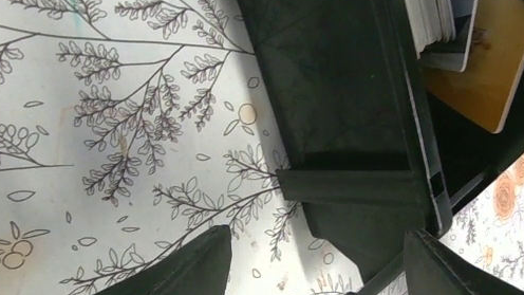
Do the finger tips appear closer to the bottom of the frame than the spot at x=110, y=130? Yes.
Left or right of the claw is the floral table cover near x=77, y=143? That's left.
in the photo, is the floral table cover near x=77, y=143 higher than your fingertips Yes.
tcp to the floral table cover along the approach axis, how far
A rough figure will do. Looks like 2 centimetres.
